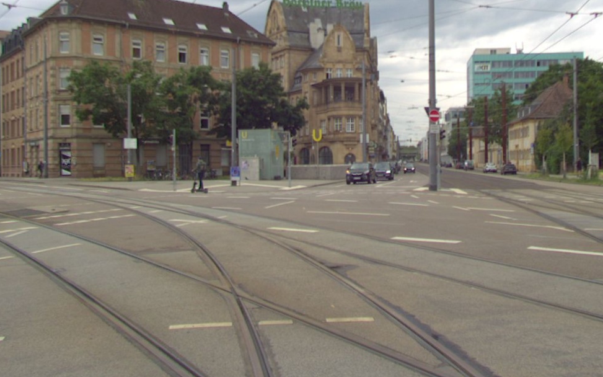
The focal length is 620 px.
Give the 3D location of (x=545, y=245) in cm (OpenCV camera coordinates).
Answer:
(431, 97, 1074)

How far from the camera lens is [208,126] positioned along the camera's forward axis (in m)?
70.1

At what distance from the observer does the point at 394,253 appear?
10.0 metres

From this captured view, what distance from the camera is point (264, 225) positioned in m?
15.6

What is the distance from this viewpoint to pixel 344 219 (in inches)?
648

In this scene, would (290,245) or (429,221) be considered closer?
(290,245)

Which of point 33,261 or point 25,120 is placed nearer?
point 33,261

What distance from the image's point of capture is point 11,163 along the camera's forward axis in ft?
246

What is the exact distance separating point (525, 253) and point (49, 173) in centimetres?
5907

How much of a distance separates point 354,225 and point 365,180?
30251 millimetres

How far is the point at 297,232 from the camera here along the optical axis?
13.8 m

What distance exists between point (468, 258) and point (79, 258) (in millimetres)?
6304

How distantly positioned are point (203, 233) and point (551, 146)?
172ft

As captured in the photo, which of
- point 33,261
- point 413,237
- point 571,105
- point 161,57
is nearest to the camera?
point 33,261

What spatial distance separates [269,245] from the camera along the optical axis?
1155 cm

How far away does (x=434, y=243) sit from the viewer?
11344mm

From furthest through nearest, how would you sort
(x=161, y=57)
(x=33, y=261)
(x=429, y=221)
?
(x=161, y=57) → (x=429, y=221) → (x=33, y=261)

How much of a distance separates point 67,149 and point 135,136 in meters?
9.40

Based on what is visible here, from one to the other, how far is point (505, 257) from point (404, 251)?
1688 millimetres

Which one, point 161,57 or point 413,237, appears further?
point 161,57

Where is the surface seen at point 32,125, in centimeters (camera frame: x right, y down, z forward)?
(-2862, -658, 6739)

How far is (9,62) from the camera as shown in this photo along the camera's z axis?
245 feet

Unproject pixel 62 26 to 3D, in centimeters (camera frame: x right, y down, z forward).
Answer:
(-2319, -1539, 6089)
